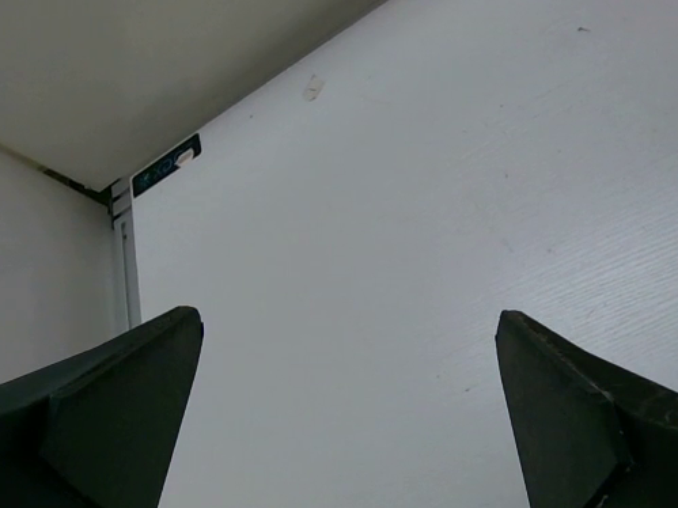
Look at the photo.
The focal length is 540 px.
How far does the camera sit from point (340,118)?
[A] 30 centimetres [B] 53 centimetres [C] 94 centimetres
[B]
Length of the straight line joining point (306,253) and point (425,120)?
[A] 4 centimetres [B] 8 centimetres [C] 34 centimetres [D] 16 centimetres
[D]
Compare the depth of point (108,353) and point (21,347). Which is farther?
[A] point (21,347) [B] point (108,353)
[A]
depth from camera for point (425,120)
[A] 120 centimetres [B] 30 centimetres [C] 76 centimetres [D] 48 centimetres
[D]
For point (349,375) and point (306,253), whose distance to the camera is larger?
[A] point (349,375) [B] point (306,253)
[B]
